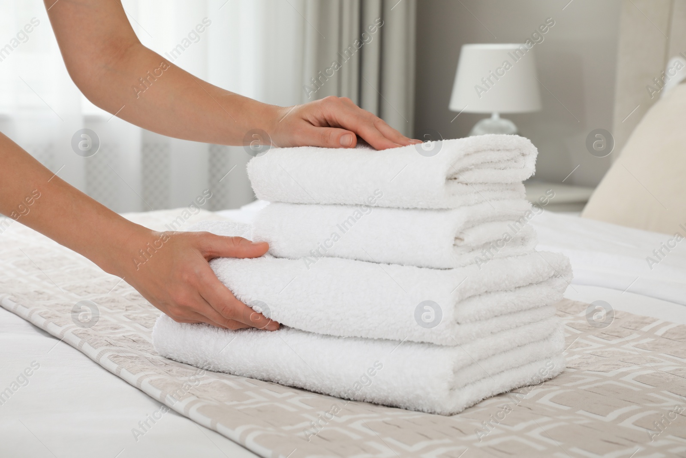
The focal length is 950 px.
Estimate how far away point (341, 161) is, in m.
0.888
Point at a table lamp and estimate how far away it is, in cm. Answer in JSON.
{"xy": [495, 84], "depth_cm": 262.2}
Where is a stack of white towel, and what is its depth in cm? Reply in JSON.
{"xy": [389, 276], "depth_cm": 83.4}
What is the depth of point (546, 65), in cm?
269.7
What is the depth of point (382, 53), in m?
3.266
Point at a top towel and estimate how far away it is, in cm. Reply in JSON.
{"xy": [398, 174], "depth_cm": 84.3}
